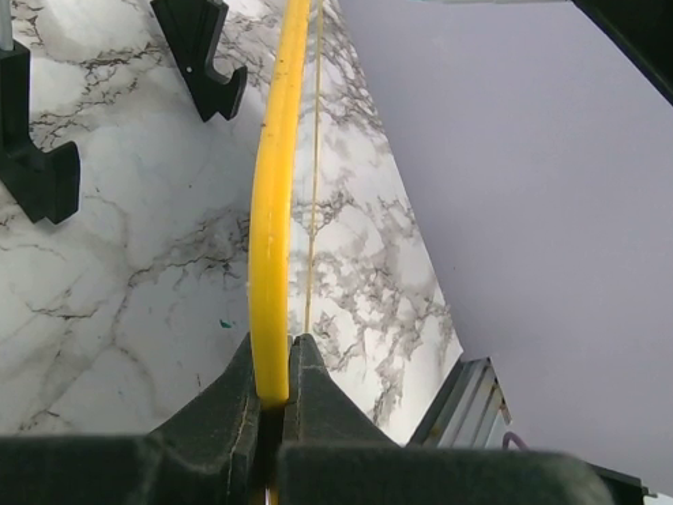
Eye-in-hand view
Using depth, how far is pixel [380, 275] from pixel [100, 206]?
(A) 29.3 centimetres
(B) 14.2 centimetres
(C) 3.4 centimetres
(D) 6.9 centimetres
A
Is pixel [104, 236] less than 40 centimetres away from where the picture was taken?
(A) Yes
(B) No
A
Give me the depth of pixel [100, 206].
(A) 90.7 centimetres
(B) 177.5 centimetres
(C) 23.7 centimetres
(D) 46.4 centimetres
C
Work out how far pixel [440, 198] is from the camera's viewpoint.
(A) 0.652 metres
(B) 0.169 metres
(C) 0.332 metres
A
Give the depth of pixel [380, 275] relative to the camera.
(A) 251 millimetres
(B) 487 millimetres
B
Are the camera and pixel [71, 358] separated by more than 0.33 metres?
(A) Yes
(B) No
B
